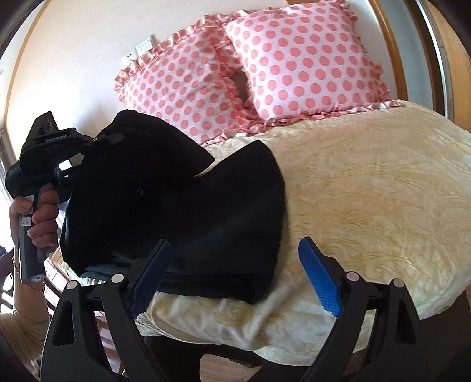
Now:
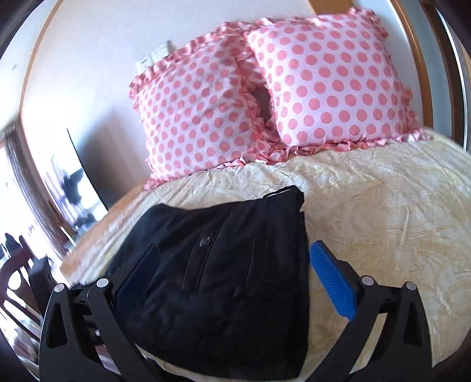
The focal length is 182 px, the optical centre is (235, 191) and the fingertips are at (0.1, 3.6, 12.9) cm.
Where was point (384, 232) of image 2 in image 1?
[358, 167]
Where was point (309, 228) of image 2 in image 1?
[286, 172]
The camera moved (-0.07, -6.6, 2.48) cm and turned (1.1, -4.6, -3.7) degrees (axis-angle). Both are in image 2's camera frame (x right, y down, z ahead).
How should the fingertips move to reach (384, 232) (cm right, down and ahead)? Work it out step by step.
In image 1: (358, 167)
Lens distortion: too large to triangulate
Depth: about 15.8 cm
Right of the camera: about 17.8 cm
Down from the camera: about 5.0 cm
Offset = (right, down, depth) - fingertips = (17.8, 5.0, 15.8) - (0.1, 3.6, 12.9) = (17.7, 1.4, 2.9) cm
Is that point where the fingertips would close? no
